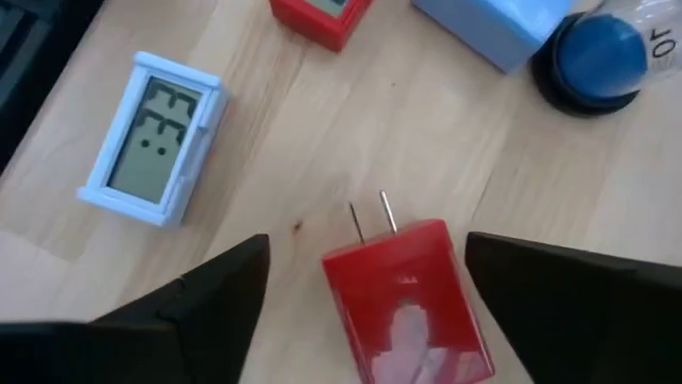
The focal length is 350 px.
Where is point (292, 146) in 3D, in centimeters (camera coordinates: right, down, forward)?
(-2.0, -1.8, 14.9)

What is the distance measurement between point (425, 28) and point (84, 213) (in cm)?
16.8

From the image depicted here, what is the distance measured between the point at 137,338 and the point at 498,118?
0.497ft

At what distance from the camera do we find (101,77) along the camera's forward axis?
0.494ft

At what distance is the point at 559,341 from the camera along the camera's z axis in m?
0.069

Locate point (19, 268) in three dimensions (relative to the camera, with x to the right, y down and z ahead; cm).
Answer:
(-13.2, 3.3, 14.2)

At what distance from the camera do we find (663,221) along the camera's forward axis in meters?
0.149

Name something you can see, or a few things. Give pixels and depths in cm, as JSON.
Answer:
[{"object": "red plug", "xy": [408, 301], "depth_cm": 11.6}]

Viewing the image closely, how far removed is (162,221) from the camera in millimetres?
130

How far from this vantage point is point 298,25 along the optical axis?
0.487 feet

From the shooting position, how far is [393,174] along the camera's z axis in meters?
0.148

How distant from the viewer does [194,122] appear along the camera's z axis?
0.135 metres

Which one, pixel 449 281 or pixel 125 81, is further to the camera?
pixel 125 81

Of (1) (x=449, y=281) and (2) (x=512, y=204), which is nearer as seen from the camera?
(1) (x=449, y=281)

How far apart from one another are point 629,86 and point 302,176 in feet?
0.446

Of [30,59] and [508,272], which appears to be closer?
[508,272]

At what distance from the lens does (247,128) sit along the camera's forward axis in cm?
14.9

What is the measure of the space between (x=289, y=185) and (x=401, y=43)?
0.263ft
